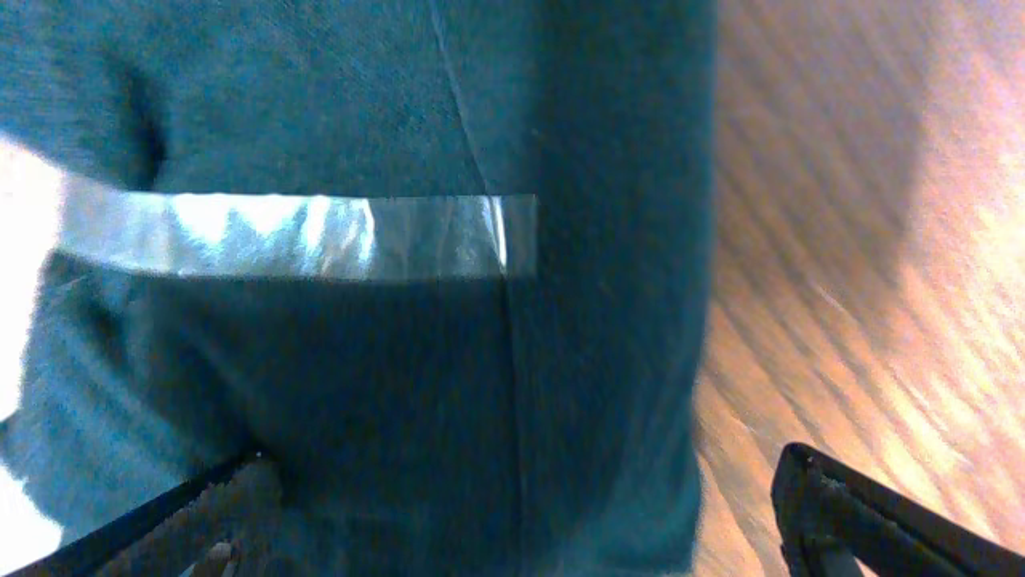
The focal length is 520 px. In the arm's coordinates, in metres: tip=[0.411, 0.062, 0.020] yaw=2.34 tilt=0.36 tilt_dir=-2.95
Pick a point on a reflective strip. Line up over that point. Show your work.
Reflective strip: pixel (183, 234)
Where the gripper would land: (494, 431)
Error right in the picture ≈ -0.061 m
Error up in the picture ≈ 0.042 m
Picture right, in the arm's axes = (cos(yaw), sin(yaw)) = (cos(2.34), sin(2.34)) = (-0.696, 0.718)
Picture up, in the arm's axes = (-sin(yaw), cos(yaw)) = (-0.718, -0.696)
Move = error right × picture right + error up × picture up = -0.061 × (-0.696, 0.718) + 0.042 × (-0.718, -0.696) = (0.012, -0.073) m
Goal = tip + move = (0.411, 0.062) + (0.012, -0.073) = (0.423, -0.011) m
Length of the move = √(0.012² + (-0.073)²) = 0.074 m
Lined up already (within 0.02 m)? 0.074 ≥ 0.02, so no
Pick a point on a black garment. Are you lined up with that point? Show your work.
Black garment: pixel (465, 409)
Where the gripper would land: (494, 431)
Error right in the picture ≈ -0.006 m
Error up in the picture ≈ 0.006 m
Picture right, in the arm's axes = (cos(yaw), sin(yaw)) = (cos(2.34), sin(2.34)) = (-0.696, 0.718)
Picture up, in the arm's axes = (-sin(yaw), cos(yaw)) = (-0.718, -0.696)
Move = error right × picture right + error up × picture up = -0.006 × (-0.696, 0.718) + 0.006 × (-0.718, -0.696) = (0.000, -0.008) m
Goal = tip + move = (0.411, 0.062) + (0.000, -0.008) = (0.411, 0.054) m
Length of the move = √(0.000² + (-0.008)²) = 0.008 m
Lined up (within 0.02 m)? 0.008 < 0.02, so yes
